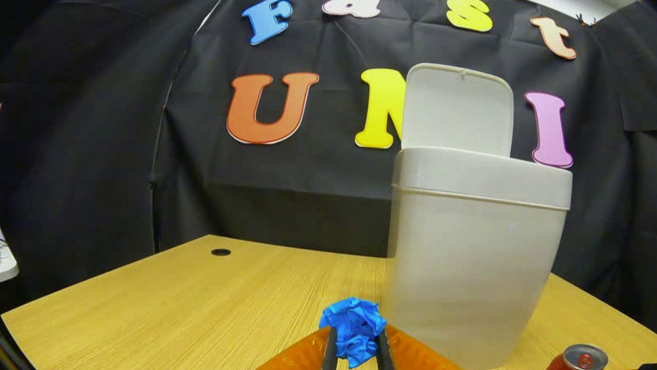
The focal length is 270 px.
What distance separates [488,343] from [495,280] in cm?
9.7

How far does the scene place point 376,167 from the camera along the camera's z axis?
73.3 centimetres

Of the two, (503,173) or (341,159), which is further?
(341,159)

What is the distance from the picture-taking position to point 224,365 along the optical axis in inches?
8.80

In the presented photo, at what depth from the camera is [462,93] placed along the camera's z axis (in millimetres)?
356

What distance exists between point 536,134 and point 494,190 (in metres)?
0.69

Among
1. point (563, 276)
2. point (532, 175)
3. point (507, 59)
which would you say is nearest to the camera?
point (532, 175)

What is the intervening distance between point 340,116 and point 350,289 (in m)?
0.54

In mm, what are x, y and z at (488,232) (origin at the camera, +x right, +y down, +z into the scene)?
(138, 44, 198)

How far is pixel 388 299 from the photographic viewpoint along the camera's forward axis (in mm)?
243

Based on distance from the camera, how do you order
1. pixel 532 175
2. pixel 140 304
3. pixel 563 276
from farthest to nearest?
1. pixel 563 276
2. pixel 140 304
3. pixel 532 175

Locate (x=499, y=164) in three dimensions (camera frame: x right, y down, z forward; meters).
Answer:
(0.144, -0.025, 0.194)

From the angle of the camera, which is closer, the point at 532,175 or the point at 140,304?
the point at 532,175

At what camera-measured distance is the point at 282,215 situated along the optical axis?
29.85 inches

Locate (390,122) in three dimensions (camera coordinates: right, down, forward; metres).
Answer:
(0.174, -0.209, 0.738)

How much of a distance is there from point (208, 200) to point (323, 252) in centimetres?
41.5

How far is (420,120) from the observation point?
0.38m

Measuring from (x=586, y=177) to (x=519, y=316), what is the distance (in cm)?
73.7

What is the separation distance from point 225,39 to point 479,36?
0.93 m

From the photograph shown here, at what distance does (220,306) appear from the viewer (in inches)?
14.15

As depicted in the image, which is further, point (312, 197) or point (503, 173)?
point (312, 197)

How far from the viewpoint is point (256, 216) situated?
770mm

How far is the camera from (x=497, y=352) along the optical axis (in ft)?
0.66
